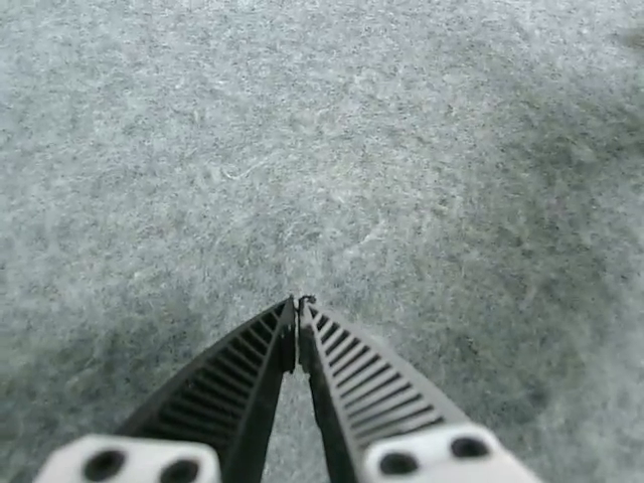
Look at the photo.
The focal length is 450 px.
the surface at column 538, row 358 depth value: 17.9 cm
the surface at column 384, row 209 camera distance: 20.6 cm
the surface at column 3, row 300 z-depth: 16.9 cm
